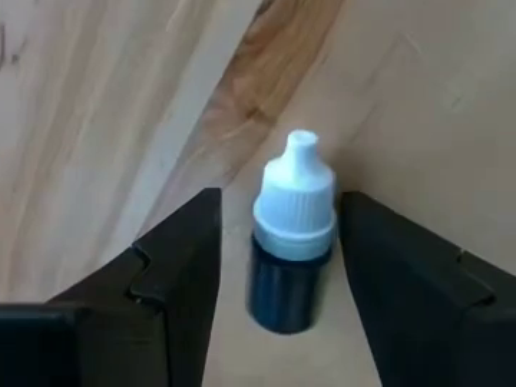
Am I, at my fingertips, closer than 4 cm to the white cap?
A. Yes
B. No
A
